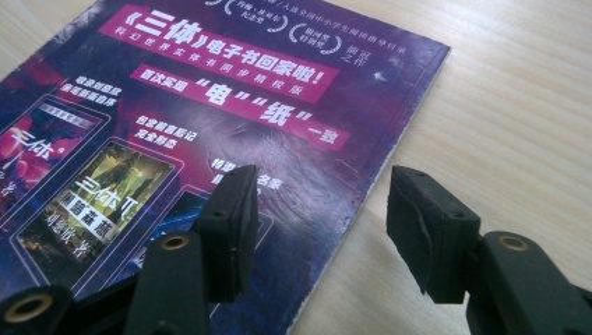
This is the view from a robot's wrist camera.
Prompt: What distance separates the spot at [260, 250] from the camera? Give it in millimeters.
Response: Approx. 116 millimeters

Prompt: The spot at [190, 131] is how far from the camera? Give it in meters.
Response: Approx. 0.139 meters

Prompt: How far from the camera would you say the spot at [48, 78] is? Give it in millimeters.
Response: Approx. 156 millimeters

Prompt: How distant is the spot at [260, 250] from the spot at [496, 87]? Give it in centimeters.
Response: Approx. 13.8 centimeters

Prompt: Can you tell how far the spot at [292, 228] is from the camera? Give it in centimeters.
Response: Approx. 11.9 centimeters

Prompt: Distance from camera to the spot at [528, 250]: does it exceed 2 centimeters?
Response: Yep

